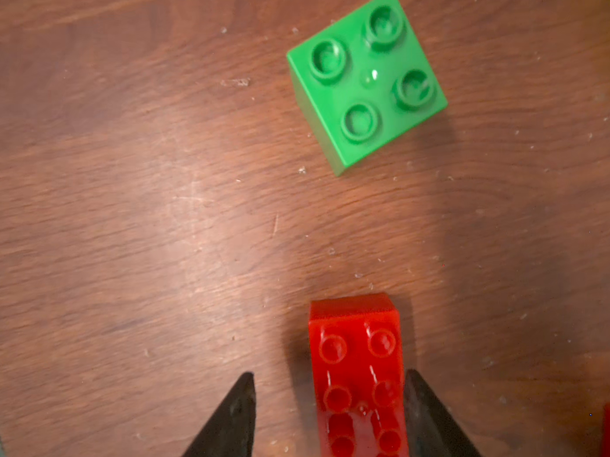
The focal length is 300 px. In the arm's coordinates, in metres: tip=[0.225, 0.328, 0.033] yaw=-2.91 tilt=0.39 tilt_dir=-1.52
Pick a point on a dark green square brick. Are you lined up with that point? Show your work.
Dark green square brick: at (367, 78)
Going straight down, the gripper lands at: (333, 386)
Offset right in the picture ≈ 0.007 m
Offset up in the picture ≈ 0.087 m
Picture right, in the arm's axes = (cos(yaw), sin(yaw)) = (cos(-2.91), sin(-2.91)) = (-0.973, -0.230)
Picture up, in the arm's axes = (-sin(yaw), cos(yaw)) = (0.230, -0.973)
Move = offset right · picture right + offset up · picture up = 0.007 · (-0.973, -0.230) + 0.087 · (0.230, -0.973) = (0.013, -0.086) m
Goal = tip + move = (0.225, 0.328) + (0.013, -0.086) = (0.238, 0.242) m
Distance to move = √(0.013² + (-0.086)²) = 0.087 m
Lined up (within 0.02 m)? 0.087 ≥ 0.02, so no
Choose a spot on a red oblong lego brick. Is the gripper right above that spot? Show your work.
Red oblong lego brick: at (355, 374)
Going straight down, the gripper lands at: (333, 386)
Offset right in the picture ≈ 0.007 m
Offset up in the picture ≈ 0.003 m
Picture right, in the arm's axes = (cos(yaw), sin(yaw)) = (cos(-2.91), sin(-2.91)) = (-0.973, -0.230)
Picture up, in the arm's axes = (-sin(yaw), cos(yaw)) = (0.230, -0.973)
Move = offset right · picture right + offset up · picture up = 0.007 · (-0.973, -0.230) + 0.003 · (0.230, -0.973) = (-0.006, -0.005) m
Goal = tip + move = (0.225, 0.328) + (-0.006, -0.005) = (0.219, 0.323) m
Distance to move = √((-0.006)² + (-0.005)²) = 0.008 m
Lined up (within 0.02 m)? 0.008 < 0.02, so yes
